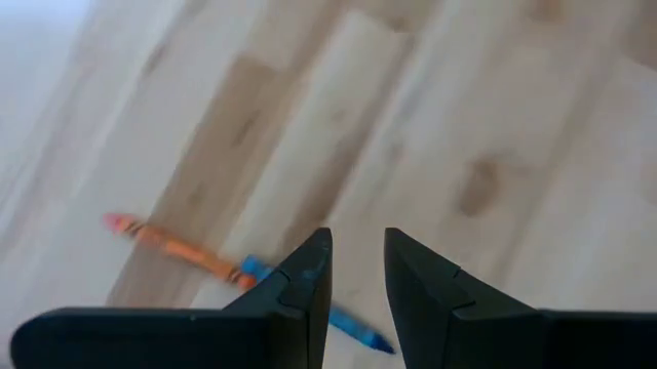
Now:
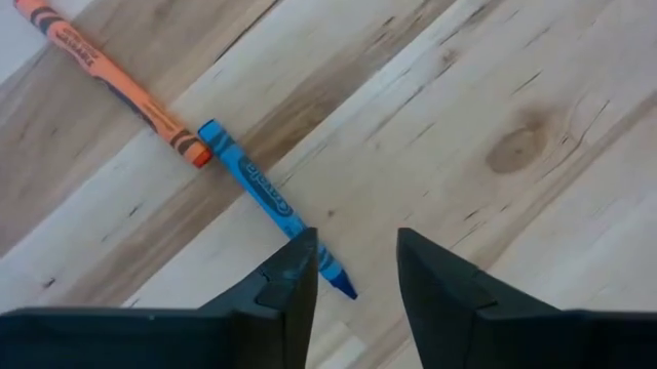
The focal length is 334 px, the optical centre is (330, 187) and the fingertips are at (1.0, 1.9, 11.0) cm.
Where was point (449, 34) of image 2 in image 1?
[389, 130]
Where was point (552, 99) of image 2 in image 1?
[492, 150]
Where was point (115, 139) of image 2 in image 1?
[190, 290]
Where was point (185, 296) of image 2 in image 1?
out of view
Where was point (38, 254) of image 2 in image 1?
out of view
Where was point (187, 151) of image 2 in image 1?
[238, 282]
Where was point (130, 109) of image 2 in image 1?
[194, 266]
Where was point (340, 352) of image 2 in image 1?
out of view
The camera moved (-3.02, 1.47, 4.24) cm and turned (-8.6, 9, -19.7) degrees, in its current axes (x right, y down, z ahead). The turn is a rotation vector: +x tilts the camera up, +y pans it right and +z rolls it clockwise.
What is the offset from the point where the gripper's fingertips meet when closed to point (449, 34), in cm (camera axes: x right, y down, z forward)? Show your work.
Match in image 1: (389, 130)
Lens distortion: small
Without the rotation = (389, 130) rotated by (8.6, -9, 19.7) degrees = (362, 94)
Parallax in x = 362 - 449 = -87 px
Pixels from centre = 362 - 330 = 32 px
Depth = (focal length · move right - pixels from centre · move ahead) / parallax = (334 · (-3.02) - 32 · 4.24) / (-87) = (-1008.68 - 135.68) / (-87) = -1144.36 / (-87) = 13.2 cm
Right of the camera = (x - centre x) · depth / focal length = (449 - 330) · 13.2 / 334 = 4.7 cm
Down from the camera = (y - centre y) · depth / focal length = (34 - 187) · 13.2 / 334 = -6.0 cm
From the fingertips = (right, down, depth) - fingertips = (4.7, -6.0, 13.2) - (1.0, 1.9, 11.0) = (3.7, -7.9, 2.2) cm
Between the fingers? no
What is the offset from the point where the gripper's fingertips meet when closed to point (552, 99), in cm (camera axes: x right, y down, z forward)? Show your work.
Match in image 1: (492, 150)
Lens distortion: small
Without the rotation = (492, 150) rotated by (8.6, -9, 19.7) degrees = (445, 149)
Parallax in x = 445 - 552 = -107 px
Pixels from centre = 445 - 330 = 115 px
Depth = (focal length · move right - pixels from centre · move ahead) / parallax = (334 · (-3.02) - 115 · 4.24) / (-107) = (-1008.68 - 487.6) / (-107) = -1496.28 / (-107) = 14.0 cm
Right of the camera = (x - centre x) · depth / focal length = (552 - 330) · 14.0 / 334 = 9.3 cm
Down from the camera = (y - centre y) · depth / focal length = (99 - 187) · 14.0 / 334 = -3.7 cm
From the fingertips = (right, down, depth) - fingertips = (9.3, -3.7, 14.0) - (1.0, 1.9, 11.0) = (8.3, -5.6, 3.0) cm
Between the fingers? no
